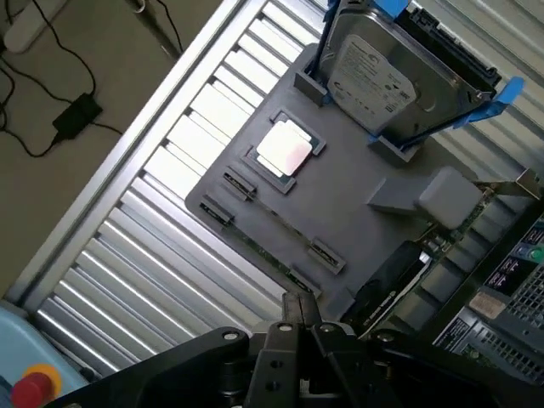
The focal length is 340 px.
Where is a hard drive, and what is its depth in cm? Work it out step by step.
Pixel: (397, 72)
Endpoints: (334, 18), (455, 120)
Span in pixels = √((455 − 334)² + (120 − 18)²) = 158 px
Actual span ≈ 9.9 cm
Distance from the camera = focal length × actual span ÷ span in pixels = 340 × 9.9 ÷ 158 = 21.3 cm
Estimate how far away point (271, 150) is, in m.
0.315
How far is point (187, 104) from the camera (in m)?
0.338
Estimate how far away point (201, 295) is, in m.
0.346
